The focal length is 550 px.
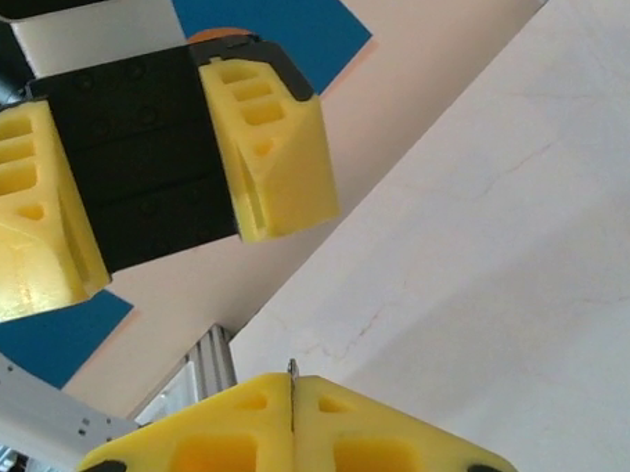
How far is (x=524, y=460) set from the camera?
42.0 cm

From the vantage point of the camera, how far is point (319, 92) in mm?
763

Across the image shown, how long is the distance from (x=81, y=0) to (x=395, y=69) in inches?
26.54

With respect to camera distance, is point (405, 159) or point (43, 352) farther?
point (43, 352)

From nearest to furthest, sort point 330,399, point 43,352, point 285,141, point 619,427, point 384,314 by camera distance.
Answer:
point 330,399, point 285,141, point 619,427, point 384,314, point 43,352

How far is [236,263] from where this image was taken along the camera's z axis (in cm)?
84.5

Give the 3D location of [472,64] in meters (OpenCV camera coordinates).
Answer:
(0.235, -0.257, 0.809)

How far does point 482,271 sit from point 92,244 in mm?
466

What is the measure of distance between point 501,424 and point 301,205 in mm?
389

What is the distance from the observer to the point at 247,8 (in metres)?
0.687

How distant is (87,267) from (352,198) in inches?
29.15

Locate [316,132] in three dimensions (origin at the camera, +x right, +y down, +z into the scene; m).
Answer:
(0.000, -0.026, 0.134)

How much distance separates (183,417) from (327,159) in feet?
0.254

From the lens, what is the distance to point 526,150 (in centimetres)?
60.0

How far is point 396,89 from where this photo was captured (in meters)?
0.793

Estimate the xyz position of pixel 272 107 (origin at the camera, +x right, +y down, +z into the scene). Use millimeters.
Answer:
(-11, -33, 139)

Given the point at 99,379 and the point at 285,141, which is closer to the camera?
the point at 285,141

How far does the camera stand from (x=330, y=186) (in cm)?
13.6

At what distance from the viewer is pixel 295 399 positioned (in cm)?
8.2

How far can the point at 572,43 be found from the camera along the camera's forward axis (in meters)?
0.644

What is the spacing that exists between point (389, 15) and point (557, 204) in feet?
1.215

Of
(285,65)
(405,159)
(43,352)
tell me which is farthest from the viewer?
(43,352)

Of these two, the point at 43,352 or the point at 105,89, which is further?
the point at 43,352
